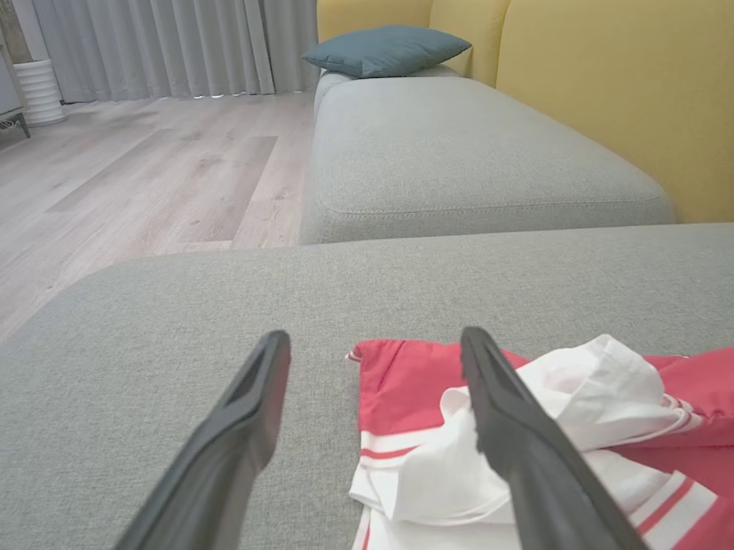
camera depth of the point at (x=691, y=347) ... 27 cm.
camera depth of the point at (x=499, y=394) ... 8 cm.
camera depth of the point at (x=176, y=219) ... 146 cm.
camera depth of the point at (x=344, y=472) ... 21 cm.
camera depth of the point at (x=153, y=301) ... 37 cm.
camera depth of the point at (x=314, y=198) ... 68 cm.
